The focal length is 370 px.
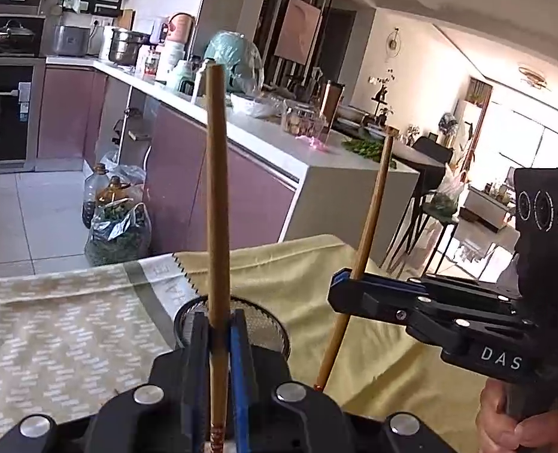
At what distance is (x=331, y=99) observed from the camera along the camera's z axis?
1.321 meters

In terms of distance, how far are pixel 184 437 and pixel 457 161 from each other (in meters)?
7.472

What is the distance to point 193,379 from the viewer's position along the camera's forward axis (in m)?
0.084

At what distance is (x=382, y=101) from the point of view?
4.906 meters

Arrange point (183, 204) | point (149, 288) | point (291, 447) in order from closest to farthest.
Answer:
point (291, 447), point (149, 288), point (183, 204)

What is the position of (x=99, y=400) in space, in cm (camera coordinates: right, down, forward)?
(-14.8, 15.1, 26.3)

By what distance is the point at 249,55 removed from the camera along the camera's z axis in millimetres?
1698

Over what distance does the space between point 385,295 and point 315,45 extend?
4.214m

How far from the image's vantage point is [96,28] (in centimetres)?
216.0

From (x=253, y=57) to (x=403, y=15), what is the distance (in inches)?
134.86

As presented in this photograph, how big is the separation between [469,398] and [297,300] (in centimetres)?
28.3

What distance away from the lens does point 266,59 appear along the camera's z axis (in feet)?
11.566

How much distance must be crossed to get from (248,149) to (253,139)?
0.041 m

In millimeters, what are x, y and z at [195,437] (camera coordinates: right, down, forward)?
(-16, 46, 69)

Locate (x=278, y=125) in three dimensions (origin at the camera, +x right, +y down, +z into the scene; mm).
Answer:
(3, -331, 1189)

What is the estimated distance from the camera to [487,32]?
10.606ft

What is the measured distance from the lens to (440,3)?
10.993 ft

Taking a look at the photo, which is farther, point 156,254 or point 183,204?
point 156,254

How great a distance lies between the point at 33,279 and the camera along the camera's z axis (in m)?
0.339

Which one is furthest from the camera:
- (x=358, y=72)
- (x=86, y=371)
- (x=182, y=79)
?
(x=358, y=72)

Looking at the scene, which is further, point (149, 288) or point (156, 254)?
point (156, 254)

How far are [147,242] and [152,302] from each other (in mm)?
1127
